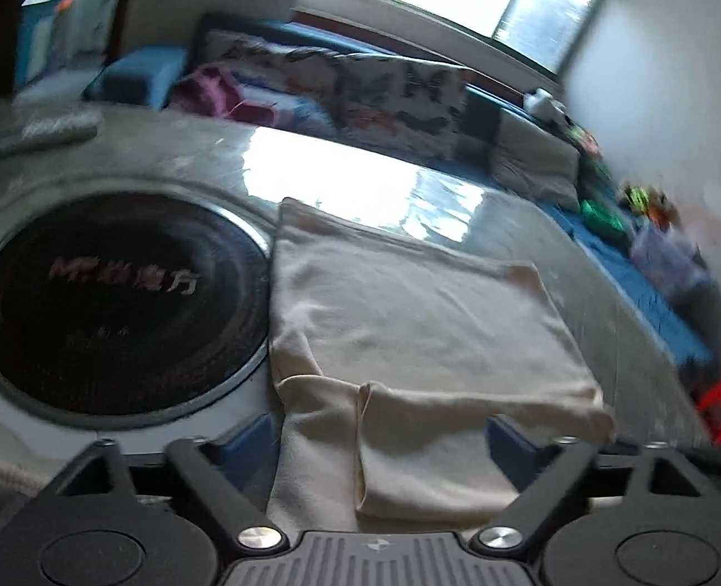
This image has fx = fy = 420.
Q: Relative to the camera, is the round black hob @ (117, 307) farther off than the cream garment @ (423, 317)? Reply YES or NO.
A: NO
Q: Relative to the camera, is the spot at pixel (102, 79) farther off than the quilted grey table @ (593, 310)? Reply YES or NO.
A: YES
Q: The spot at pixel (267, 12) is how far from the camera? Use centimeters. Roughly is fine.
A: 155
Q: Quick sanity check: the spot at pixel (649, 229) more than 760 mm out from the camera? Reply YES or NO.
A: YES
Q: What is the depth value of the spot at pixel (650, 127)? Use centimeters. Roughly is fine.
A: 194
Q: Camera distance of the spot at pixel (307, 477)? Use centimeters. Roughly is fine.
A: 17
